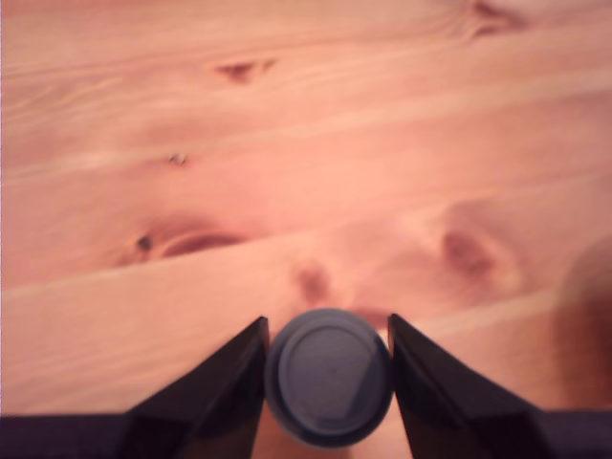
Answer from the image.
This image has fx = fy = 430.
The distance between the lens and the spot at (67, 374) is 14.9cm.
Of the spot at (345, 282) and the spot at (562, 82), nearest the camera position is the spot at (345, 282).
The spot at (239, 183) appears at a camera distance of 18.7cm.
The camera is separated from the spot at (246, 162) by 19.1cm.
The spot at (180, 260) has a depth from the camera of 17.0cm.
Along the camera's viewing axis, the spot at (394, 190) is 19.3cm out.
